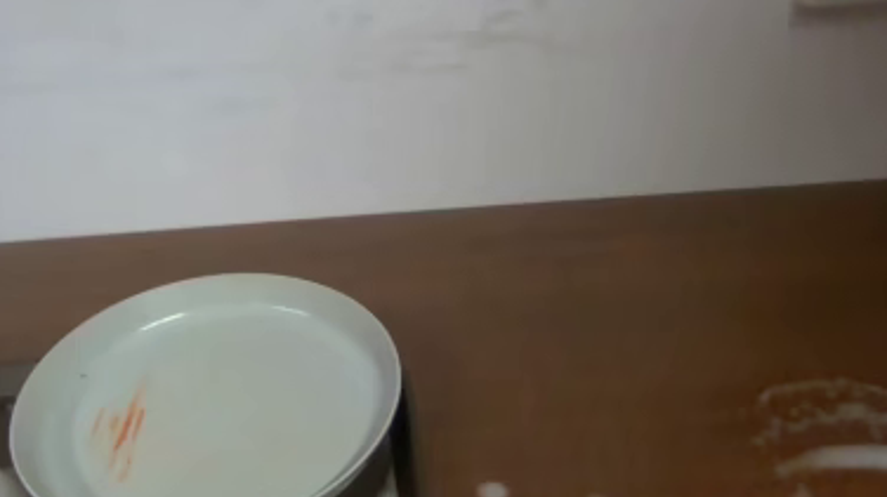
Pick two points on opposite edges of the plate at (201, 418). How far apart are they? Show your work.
True size ≈ 18.4 cm
Edge pixels: (11, 419), (398, 397)
Size in pixels = √((398 − 11)² + (419 − 397)²) = 388 px
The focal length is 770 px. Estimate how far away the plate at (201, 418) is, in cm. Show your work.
Depth = focal length × true size / size in pixels = 770 × 18.4 / 388 = 36.5 cm
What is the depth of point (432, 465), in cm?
36.2
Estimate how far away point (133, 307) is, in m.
0.431
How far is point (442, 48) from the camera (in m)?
0.566
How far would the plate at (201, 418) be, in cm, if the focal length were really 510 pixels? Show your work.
Depth = focal length × true size / size in pixels = 510 × 18.4 / 388 = 24.2 cm
